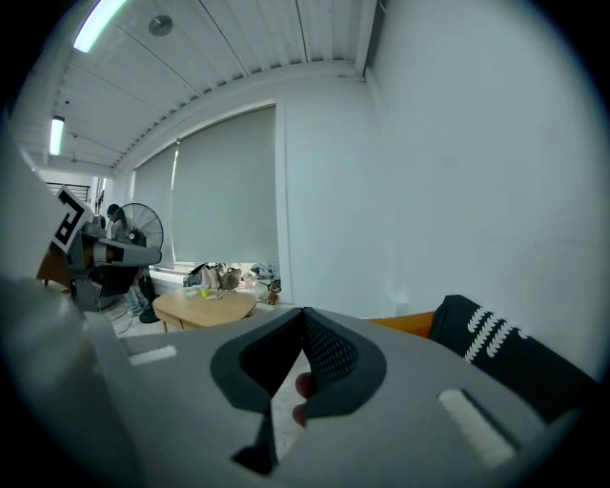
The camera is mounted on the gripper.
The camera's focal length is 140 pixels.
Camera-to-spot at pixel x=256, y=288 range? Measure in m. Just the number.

1.31

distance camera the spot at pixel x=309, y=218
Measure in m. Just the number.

1.20

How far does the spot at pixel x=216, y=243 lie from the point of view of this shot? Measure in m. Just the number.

1.53

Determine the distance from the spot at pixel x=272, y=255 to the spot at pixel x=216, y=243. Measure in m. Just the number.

0.73

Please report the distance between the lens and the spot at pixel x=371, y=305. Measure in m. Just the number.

1.17

